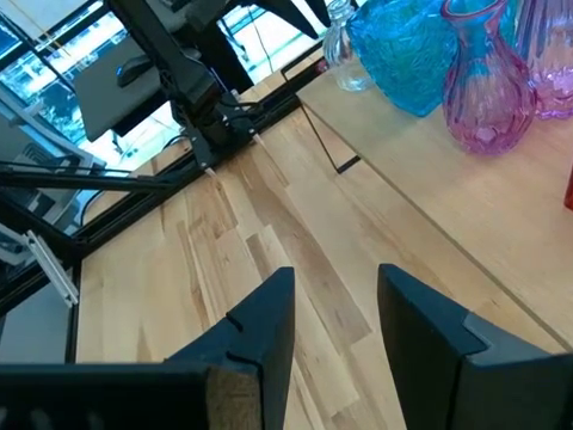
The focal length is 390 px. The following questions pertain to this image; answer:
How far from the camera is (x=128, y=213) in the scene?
0.753 meters

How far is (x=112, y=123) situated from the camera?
983 mm

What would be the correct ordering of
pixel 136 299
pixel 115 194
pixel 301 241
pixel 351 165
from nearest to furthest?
pixel 301 241 → pixel 351 165 → pixel 136 299 → pixel 115 194

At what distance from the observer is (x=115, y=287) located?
0.658 metres

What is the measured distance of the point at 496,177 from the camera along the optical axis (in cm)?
26.9

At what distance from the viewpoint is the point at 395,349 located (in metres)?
0.087

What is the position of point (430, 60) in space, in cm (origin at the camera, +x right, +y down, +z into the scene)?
(11.3, -12.2, 30.0)

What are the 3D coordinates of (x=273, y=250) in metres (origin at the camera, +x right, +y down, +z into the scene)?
(-0.016, 0.049, 0.536)

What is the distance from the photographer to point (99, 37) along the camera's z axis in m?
2.980

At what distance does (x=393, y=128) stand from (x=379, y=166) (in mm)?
46

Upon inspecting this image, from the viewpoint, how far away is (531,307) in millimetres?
209

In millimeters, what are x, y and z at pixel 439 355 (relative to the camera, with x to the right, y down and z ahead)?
(27, 24, 66)

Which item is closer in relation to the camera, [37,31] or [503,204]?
[503,204]

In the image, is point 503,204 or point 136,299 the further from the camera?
point 136,299

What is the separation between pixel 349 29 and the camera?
316 millimetres

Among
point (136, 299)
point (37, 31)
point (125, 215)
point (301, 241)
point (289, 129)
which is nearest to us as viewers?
point (301, 241)

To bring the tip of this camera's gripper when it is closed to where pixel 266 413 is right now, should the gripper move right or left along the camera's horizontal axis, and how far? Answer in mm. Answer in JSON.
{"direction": "left", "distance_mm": 18}

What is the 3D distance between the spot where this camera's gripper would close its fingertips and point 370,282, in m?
0.342

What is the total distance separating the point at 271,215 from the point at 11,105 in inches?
73.01

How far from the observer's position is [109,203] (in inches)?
32.21

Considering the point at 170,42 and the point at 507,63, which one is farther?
the point at 170,42

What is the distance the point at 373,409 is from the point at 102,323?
452mm

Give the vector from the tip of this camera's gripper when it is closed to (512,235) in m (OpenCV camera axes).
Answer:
(0.129, -0.005, 0.130)

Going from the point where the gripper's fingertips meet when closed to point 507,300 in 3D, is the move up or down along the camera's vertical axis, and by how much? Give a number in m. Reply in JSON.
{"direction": "down", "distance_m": 0.062}

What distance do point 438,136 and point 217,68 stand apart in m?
0.853

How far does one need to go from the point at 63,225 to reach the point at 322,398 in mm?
635

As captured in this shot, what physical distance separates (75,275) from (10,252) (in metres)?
1.429
